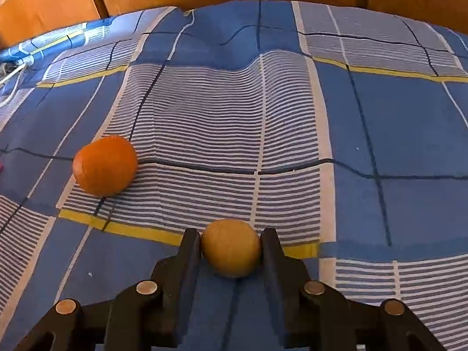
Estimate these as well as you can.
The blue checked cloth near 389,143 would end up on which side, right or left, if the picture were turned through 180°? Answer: left
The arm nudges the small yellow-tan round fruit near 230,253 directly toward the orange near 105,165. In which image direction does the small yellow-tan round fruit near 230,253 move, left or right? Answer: left
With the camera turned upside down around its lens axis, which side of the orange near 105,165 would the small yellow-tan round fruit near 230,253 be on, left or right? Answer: left
